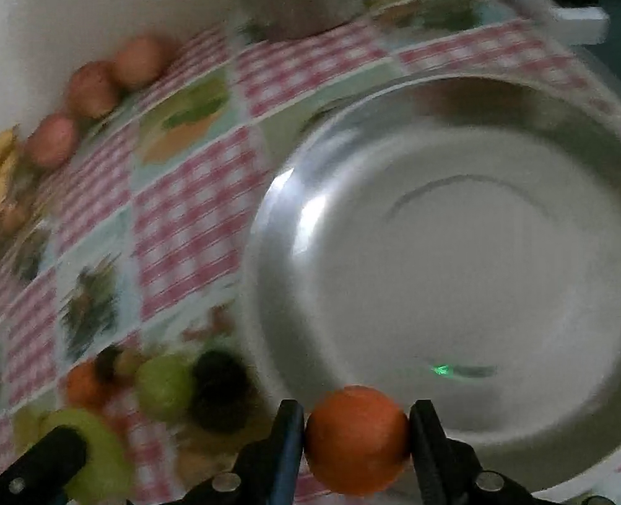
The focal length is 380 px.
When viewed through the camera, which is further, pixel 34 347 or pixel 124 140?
pixel 124 140

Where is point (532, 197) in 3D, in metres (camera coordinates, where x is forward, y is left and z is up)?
(0.185, -0.122, 0.035)

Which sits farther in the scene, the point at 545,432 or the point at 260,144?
the point at 260,144

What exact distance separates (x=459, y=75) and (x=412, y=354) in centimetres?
16.4

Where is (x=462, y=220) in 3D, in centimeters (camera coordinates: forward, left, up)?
(19.6, -8.2, 1.9)

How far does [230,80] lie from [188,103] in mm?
47

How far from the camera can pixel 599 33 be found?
20.7 centimetres

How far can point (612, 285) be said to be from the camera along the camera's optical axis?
0.484 ft

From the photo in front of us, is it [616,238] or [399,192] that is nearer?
[616,238]

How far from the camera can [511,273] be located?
174mm

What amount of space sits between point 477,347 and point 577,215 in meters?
0.095

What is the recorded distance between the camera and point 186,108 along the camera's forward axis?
338 mm

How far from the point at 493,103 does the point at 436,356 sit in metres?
0.153

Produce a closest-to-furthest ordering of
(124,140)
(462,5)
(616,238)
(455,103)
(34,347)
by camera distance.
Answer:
(616,238) → (455,103) → (462,5) → (34,347) → (124,140)

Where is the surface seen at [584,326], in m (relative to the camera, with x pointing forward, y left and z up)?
(0.147, -0.133, -0.032)

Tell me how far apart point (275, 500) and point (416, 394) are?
113mm

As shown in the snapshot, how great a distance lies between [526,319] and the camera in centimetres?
16.1

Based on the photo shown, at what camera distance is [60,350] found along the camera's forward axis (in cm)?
28.4

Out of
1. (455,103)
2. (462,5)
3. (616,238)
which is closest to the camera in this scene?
(616,238)

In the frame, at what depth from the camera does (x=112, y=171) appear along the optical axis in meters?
0.346

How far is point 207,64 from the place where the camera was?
367 millimetres

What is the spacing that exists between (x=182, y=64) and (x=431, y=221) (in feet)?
1.168

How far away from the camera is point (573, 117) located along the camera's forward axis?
0.169m
